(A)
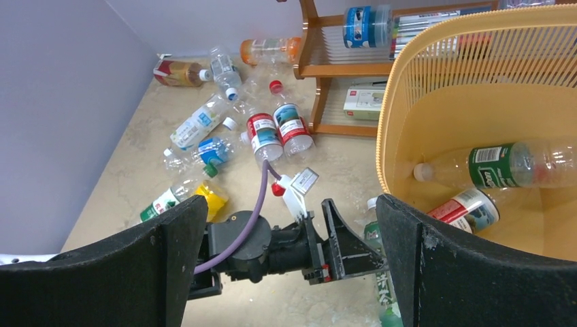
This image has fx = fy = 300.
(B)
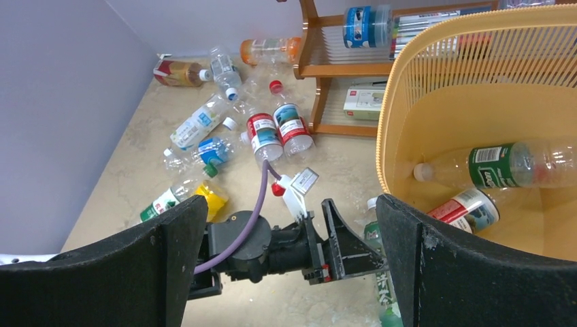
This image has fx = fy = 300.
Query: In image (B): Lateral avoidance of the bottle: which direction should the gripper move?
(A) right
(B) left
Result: (B)
